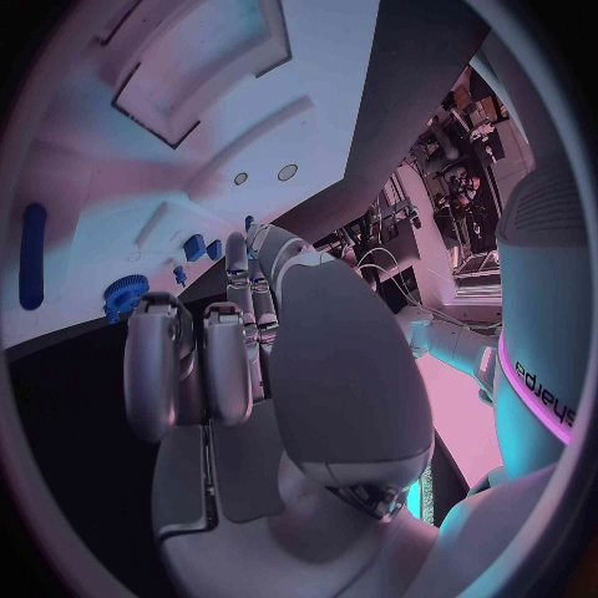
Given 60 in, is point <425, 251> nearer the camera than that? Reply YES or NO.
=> NO
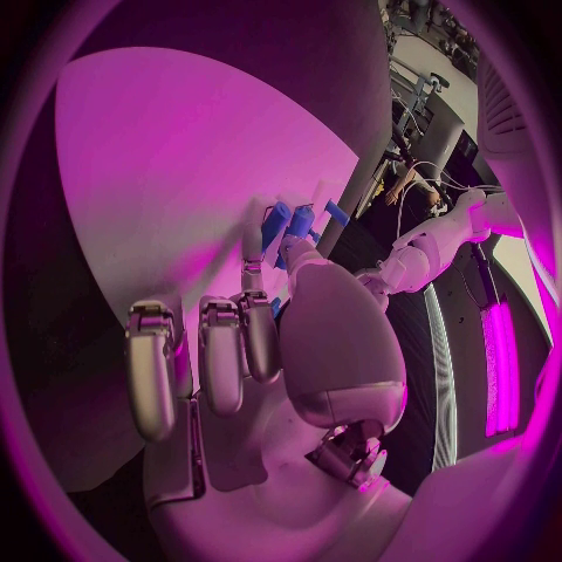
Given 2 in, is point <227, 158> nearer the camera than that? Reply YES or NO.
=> NO
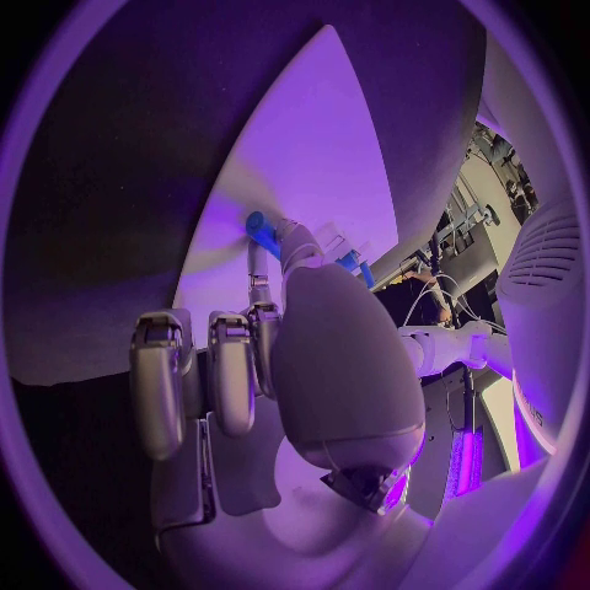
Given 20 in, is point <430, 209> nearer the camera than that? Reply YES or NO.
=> YES
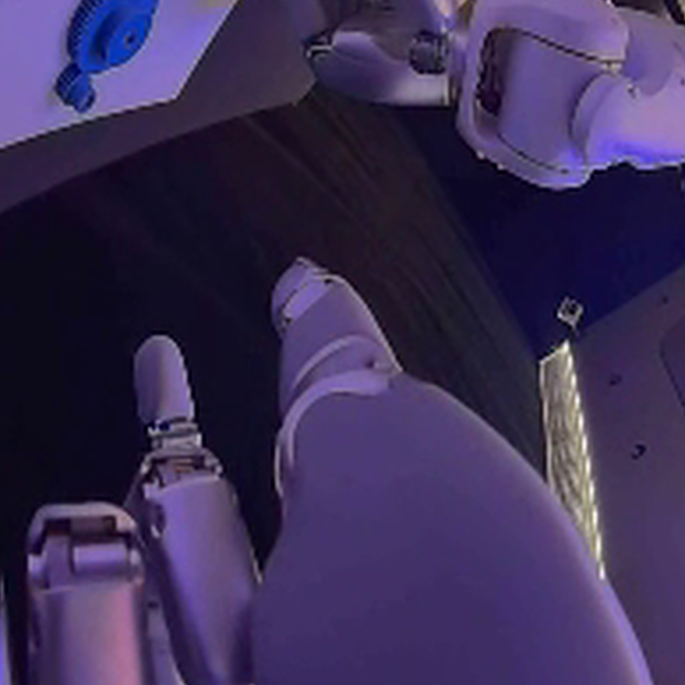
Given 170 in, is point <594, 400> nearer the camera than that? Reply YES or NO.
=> YES
